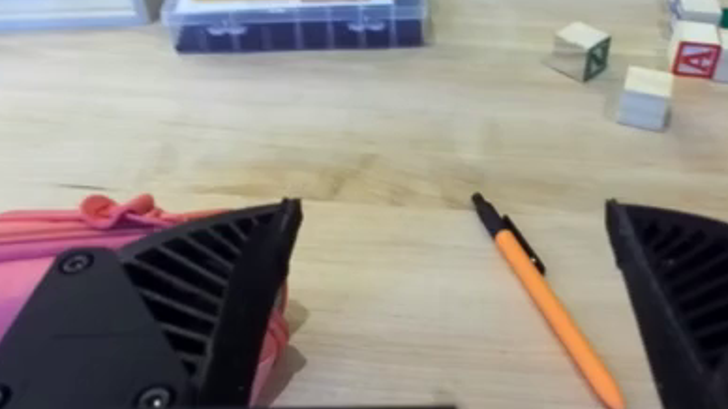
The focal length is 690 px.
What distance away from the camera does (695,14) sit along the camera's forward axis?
496 millimetres

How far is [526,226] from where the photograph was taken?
0.387 metres

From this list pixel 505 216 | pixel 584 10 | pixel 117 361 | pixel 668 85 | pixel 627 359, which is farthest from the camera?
pixel 584 10

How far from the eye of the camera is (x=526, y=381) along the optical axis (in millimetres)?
318

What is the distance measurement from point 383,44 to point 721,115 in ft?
0.830

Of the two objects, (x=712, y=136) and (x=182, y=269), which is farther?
(x=712, y=136)

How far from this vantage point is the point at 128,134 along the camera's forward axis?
46.9 centimetres

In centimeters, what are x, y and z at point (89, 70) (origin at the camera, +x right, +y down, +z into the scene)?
(-20.1, -10.0, 52.9)

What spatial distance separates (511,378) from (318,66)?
28.9 cm

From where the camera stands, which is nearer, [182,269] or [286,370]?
[182,269]

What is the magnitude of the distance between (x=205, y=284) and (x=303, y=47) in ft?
1.320

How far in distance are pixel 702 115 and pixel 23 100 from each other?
18.57 inches

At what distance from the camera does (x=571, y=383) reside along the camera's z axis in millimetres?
316

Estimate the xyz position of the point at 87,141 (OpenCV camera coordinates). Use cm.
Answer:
(-17.7, -4.2, 46.7)

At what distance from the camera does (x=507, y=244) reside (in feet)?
1.201

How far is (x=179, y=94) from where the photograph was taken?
50.0cm

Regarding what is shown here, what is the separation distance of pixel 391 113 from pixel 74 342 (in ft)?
1.174

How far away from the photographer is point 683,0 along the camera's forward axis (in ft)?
1.661

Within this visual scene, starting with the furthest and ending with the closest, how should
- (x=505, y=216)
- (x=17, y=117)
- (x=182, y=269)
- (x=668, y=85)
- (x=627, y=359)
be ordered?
1. (x=17, y=117)
2. (x=668, y=85)
3. (x=505, y=216)
4. (x=627, y=359)
5. (x=182, y=269)

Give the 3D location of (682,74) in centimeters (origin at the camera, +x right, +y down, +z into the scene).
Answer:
(23.7, -9.7, 48.4)

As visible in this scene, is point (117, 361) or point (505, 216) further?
point (505, 216)

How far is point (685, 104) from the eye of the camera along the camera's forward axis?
45.8cm

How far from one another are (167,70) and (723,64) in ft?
1.339
